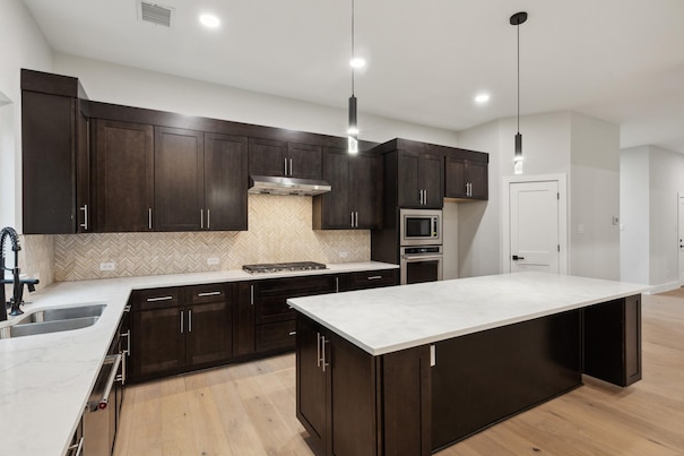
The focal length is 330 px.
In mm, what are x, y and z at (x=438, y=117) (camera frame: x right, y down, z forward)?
(1490, -1719, 5118)

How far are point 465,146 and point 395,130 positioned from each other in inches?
57.3

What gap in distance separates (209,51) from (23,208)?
202 cm

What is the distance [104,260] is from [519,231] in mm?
5391

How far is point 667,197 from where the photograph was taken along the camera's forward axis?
720cm

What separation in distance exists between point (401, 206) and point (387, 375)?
3144mm

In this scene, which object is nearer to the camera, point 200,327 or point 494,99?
point 200,327

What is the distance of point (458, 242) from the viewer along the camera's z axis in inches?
227

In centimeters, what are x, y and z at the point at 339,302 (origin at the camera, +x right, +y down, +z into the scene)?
(-2, 50, 219)

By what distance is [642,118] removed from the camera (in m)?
5.15

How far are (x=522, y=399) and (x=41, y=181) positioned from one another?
399cm

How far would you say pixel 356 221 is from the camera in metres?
4.40

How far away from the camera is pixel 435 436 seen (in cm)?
206

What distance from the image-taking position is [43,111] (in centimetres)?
245

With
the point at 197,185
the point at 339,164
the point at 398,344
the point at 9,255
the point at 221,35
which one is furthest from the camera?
the point at 339,164

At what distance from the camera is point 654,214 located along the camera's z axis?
6841 millimetres

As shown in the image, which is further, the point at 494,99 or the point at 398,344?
the point at 494,99

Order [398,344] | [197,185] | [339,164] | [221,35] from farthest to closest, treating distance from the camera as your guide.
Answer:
[339,164] → [197,185] → [221,35] → [398,344]

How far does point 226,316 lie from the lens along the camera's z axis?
328cm

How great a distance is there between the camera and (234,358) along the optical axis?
3331mm

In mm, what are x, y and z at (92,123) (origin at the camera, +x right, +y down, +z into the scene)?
(-2277, -947, 2973)

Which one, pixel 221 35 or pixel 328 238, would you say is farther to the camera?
pixel 328 238

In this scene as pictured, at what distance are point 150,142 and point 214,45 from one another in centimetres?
110
